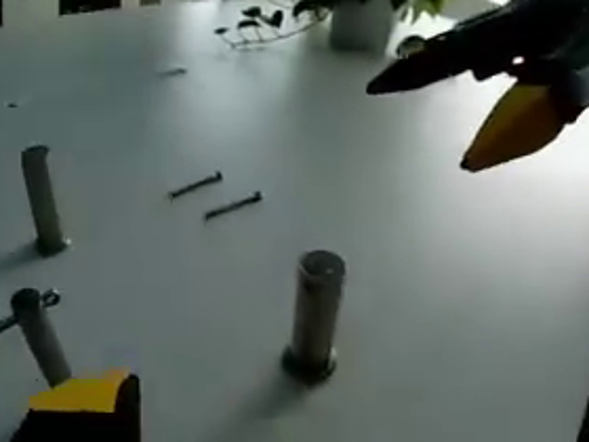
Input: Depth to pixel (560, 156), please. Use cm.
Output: 50.3 centimetres.
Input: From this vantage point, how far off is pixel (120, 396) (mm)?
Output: 94 millimetres.
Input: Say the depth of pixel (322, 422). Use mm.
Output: 188 millimetres.
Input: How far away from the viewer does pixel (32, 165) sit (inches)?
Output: 8.8 inches.
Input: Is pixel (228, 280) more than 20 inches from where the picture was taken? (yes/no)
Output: No.
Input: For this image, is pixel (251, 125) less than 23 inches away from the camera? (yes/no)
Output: Yes.
